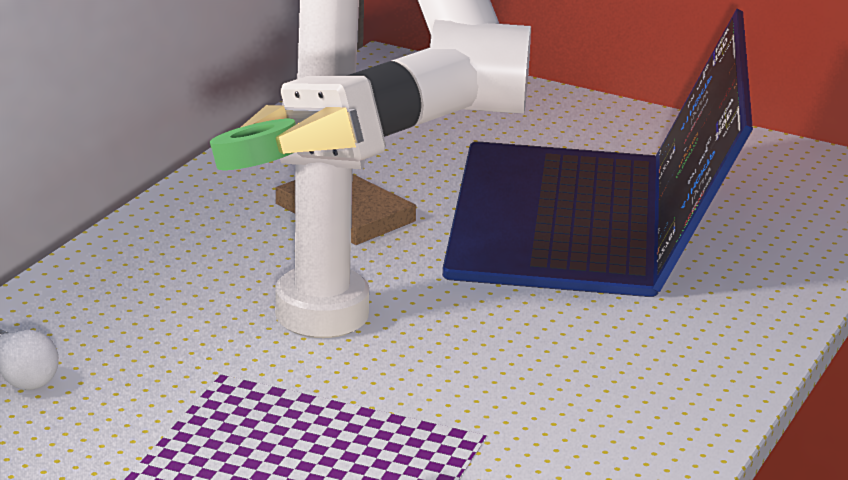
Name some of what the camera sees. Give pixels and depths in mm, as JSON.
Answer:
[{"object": "laptop", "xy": [602, 196], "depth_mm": 2100}]

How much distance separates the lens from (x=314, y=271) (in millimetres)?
1830

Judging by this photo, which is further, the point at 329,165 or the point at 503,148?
the point at 503,148

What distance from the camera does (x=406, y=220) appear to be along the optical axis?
205.0 cm

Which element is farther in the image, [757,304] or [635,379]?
[757,304]

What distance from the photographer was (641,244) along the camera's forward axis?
6.580 feet

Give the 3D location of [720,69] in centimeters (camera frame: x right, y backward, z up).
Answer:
(30.1, -205.8, 17.3)

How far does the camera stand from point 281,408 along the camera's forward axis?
1.734 meters

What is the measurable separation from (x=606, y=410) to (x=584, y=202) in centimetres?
38.5

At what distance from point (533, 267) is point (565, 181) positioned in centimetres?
19.9

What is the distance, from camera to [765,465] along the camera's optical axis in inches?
97.76

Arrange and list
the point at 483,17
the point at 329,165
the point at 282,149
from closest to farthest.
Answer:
the point at 282,149, the point at 483,17, the point at 329,165

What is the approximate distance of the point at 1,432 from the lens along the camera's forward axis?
1686 mm

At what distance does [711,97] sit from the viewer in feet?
6.700

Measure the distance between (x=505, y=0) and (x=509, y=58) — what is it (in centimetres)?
92.3

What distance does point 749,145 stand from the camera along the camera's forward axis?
226.0cm

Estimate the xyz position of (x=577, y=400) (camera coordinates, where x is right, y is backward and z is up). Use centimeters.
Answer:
(13.4, -176.4, -14.0)

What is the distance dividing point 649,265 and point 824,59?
41.5cm
